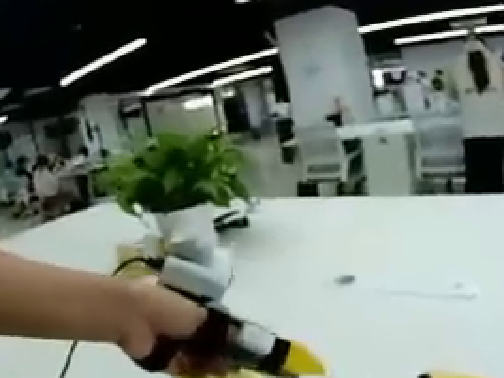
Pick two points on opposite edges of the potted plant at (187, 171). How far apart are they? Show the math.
Actual span ≈ 25.5 cm
Endpoints: (152, 213), (219, 134)
Apparent span = √((219 - 152)² + (213 - 134)²) = 104 px
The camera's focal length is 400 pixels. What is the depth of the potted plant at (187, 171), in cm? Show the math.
Distance = focal length · actual span / apparent span = 400 · 25.5 / 104 = 98.1 cm
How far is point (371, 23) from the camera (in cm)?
553.4
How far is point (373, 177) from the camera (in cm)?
317.2
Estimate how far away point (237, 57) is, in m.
5.487
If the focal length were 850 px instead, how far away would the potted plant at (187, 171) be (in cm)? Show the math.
Distance = focal length · actual span / apparent span = 850 · 25.5 / 104 = 208.4 cm
